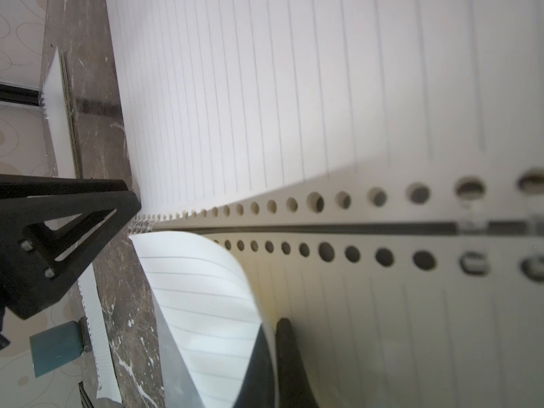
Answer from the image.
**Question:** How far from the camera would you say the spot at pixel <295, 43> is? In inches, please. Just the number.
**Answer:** 3.0

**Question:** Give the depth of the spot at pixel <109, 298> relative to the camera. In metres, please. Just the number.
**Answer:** 0.302

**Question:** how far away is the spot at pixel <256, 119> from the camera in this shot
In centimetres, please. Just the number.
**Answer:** 9.2

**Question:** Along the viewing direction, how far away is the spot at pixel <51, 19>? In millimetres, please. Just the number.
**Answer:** 379

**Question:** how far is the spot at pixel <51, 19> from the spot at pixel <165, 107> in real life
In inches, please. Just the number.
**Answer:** 17.4

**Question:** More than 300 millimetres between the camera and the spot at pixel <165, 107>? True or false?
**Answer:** false

